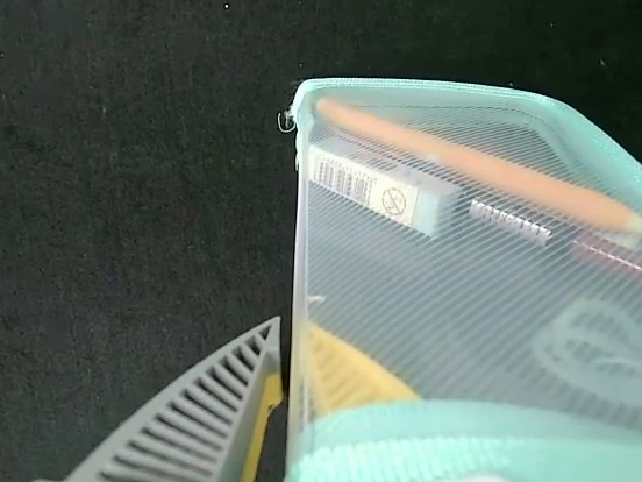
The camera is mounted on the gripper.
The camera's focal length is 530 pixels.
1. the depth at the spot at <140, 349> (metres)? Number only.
0.258
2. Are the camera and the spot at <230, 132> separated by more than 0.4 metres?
no
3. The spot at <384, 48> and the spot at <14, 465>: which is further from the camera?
spot at <14, 465>
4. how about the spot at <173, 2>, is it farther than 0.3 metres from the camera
no
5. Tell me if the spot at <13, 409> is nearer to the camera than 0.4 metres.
yes
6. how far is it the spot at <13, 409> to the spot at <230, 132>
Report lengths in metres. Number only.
0.178
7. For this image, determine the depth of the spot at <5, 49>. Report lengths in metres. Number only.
0.232
